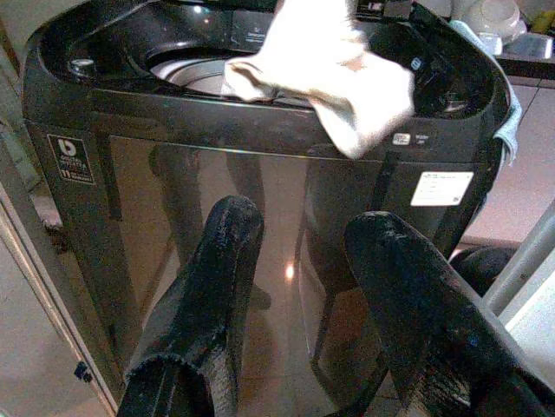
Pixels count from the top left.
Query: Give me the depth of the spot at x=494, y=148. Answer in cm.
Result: 35.5 centimetres
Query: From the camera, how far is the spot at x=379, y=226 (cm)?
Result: 8.9 centimetres
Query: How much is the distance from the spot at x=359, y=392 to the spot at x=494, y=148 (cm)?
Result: 54.1 centimetres
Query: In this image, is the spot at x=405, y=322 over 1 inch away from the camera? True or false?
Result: true
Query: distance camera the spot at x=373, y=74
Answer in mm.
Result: 335 millimetres
